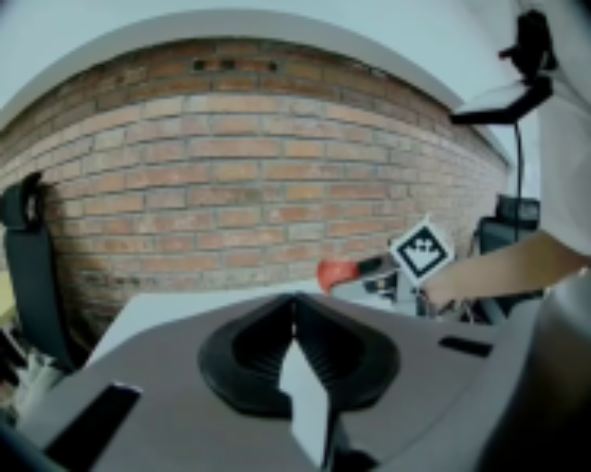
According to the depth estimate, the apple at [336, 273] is 28 cm from the camera.
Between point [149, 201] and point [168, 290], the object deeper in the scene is point [168, 290].
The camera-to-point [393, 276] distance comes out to 21 cm.
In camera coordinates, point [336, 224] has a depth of 50 cm.
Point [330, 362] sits 8 cm from the camera.
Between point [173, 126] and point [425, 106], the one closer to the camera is point [173, 126].
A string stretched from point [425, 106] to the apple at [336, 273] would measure 77 cm.
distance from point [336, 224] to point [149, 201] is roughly 53 cm
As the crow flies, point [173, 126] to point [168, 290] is 46 cm.
